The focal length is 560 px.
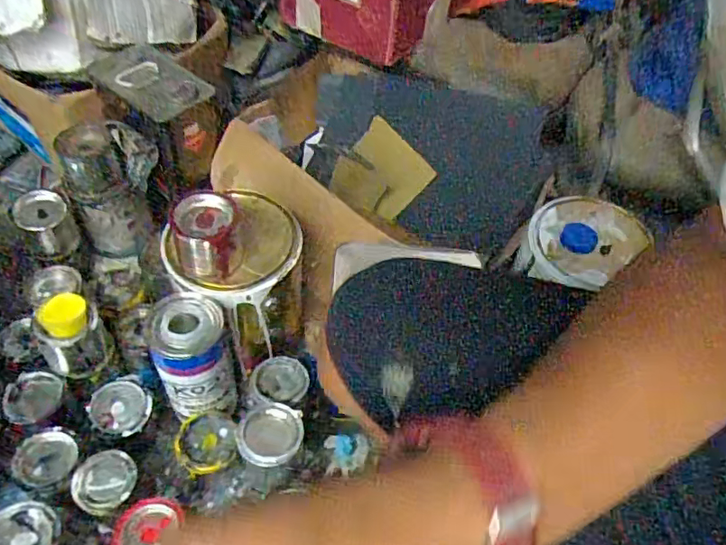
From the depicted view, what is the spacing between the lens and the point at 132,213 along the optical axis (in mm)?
821

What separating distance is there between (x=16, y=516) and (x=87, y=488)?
6.8 cm

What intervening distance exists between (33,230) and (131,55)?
0.938 ft

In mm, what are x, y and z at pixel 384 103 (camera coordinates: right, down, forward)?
(36, -284, 943)

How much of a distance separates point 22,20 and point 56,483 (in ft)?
1.897

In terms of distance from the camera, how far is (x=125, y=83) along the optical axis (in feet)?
2.490

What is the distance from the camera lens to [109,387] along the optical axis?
0.677m

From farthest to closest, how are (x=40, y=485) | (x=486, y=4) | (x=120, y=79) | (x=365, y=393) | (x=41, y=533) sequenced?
(x=486, y=4), (x=120, y=79), (x=40, y=485), (x=41, y=533), (x=365, y=393)

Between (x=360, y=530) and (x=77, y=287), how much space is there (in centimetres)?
72.5

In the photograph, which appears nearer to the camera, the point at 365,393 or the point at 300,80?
the point at 365,393

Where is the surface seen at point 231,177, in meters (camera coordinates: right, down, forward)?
(-0.185, -0.134, 0.791)

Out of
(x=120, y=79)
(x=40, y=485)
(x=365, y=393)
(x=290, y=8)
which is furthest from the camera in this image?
(x=290, y=8)

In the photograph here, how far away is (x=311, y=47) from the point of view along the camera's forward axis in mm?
958

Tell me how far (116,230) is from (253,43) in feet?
1.375

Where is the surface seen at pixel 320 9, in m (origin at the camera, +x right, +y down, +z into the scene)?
(-0.066, -0.407, 0.870)

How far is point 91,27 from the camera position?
30.38 inches

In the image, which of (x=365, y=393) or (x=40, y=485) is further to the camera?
(x=40, y=485)

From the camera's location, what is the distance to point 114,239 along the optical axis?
84.3cm

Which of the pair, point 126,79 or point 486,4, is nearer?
point 126,79

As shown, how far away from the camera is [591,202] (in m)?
0.744

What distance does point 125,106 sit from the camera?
2.496 ft

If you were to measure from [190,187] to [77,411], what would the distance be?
33.7 cm

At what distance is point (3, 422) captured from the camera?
25.45 inches
